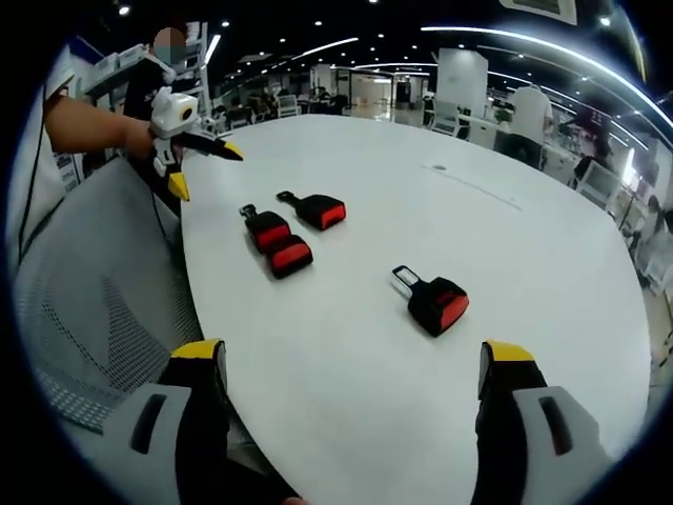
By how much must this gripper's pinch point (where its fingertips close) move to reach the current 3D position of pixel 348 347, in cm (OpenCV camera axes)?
(0.1, 2.8, 7.1)

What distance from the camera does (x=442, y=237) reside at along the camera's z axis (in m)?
0.332

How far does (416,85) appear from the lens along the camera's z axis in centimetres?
446.0

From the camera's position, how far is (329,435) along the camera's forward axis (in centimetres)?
13.1

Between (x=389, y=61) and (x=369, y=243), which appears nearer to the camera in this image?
(x=369, y=243)

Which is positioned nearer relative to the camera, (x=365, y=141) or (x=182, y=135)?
(x=182, y=135)

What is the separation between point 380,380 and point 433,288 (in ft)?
0.344

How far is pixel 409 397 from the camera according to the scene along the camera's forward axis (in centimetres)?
15.5

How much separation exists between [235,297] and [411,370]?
0.208 metres

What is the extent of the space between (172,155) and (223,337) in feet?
0.966

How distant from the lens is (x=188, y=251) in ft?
1.010

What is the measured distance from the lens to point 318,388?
16.4 cm

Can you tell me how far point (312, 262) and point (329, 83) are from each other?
6387 mm

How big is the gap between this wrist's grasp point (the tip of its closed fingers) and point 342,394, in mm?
68

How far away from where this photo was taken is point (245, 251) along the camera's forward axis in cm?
30.8

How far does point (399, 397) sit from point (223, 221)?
39.6 cm

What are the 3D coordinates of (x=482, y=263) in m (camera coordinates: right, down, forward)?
(0.204, 0.018, 0.283)

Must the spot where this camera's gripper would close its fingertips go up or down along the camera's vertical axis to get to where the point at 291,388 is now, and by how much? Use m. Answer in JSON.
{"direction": "down", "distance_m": 0.056}

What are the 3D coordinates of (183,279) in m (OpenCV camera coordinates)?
(-0.237, 0.042, 0.270)

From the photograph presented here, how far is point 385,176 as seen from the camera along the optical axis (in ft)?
1.776

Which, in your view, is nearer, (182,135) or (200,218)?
(182,135)

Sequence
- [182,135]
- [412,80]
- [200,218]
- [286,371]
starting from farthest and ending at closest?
[412,80], [200,218], [182,135], [286,371]

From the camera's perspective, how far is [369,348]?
7.68 inches

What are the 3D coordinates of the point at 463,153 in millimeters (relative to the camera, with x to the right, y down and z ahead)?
(512, -419, 790)

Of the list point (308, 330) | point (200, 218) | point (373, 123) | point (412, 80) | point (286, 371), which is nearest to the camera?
point (286, 371)

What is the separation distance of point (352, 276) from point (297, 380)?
139mm

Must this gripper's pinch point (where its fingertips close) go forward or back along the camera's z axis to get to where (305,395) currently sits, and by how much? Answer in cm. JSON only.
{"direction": "forward", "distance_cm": 3.4}
